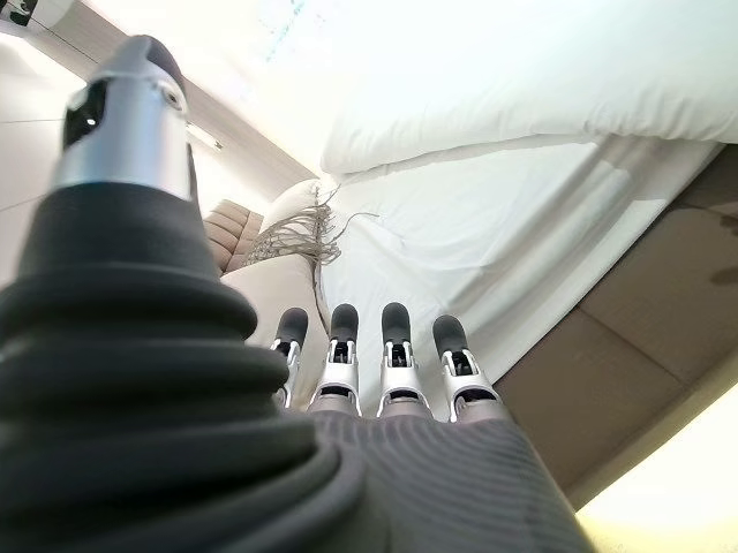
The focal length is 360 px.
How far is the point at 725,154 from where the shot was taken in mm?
526

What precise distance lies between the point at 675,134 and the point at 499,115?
0.241 metres

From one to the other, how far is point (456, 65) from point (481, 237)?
1.430 feet

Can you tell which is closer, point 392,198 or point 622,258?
point 622,258

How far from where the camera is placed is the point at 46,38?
2309 millimetres

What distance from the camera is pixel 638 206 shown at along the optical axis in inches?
21.82

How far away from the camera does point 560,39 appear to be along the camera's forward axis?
57.8 cm

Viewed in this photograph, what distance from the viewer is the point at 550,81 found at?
1.853ft

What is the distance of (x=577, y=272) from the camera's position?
1.915ft

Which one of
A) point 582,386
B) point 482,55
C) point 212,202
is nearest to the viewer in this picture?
point 582,386

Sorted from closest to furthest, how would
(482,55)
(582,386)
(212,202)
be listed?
(582,386) < (482,55) < (212,202)

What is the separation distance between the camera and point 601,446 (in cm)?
48.9

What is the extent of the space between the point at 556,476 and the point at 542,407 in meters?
0.089

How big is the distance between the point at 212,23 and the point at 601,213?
3.150 m

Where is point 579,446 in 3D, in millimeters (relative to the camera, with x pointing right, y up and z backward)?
(320, -263, -503)

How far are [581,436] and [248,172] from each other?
274.1 centimetres

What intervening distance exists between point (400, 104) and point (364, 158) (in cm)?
24.0

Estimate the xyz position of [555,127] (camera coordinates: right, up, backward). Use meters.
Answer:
(0.319, 0.190, -0.560)

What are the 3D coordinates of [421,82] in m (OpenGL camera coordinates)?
(0.194, 0.425, -0.916)

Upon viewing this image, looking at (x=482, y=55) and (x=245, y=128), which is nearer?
(x=482, y=55)

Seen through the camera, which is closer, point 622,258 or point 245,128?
point 622,258

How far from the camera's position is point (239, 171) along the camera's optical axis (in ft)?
9.279

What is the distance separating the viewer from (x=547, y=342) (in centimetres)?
59.9
